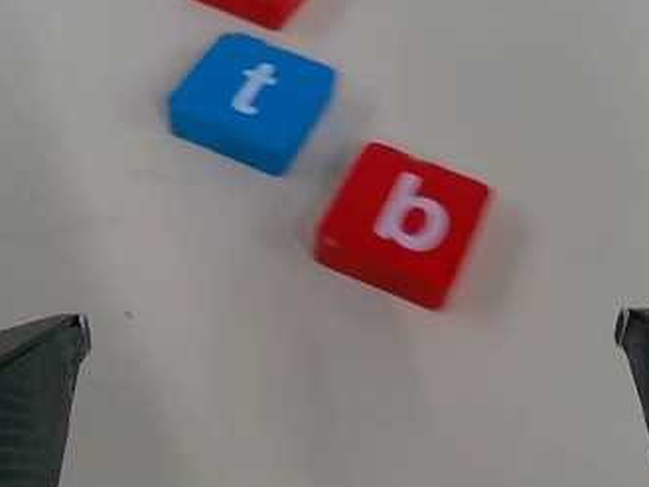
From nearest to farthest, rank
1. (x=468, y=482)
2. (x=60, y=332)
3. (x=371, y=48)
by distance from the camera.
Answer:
(x=60, y=332) → (x=468, y=482) → (x=371, y=48)

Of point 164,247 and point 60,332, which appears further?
point 164,247

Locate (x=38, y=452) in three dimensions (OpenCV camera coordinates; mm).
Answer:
(-32, 24, 86)

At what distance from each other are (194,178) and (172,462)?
0.070 metres

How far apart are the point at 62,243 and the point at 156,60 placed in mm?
60

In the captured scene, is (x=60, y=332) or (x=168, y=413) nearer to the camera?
(x=60, y=332)

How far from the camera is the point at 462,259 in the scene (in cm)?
16.6

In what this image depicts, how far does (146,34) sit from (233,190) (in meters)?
0.058

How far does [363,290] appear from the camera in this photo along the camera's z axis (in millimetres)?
176

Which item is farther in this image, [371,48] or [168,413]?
[371,48]

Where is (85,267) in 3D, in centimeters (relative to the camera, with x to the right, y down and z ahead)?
(-5.3, 0.5, 17.4)

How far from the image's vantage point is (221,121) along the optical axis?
0.602 feet

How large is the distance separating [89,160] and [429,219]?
0.083 metres

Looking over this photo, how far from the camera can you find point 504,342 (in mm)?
173

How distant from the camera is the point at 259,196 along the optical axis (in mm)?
187

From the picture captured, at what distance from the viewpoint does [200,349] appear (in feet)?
0.543

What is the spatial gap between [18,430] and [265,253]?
0.103m

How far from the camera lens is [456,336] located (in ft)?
0.567

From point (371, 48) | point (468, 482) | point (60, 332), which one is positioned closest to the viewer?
point (60, 332)

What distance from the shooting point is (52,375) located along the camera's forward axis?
0.093 meters

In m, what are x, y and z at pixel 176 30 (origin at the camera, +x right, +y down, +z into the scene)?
(-0.041, -0.058, 0.216)

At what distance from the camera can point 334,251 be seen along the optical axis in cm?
16.8

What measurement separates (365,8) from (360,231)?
0.090 meters
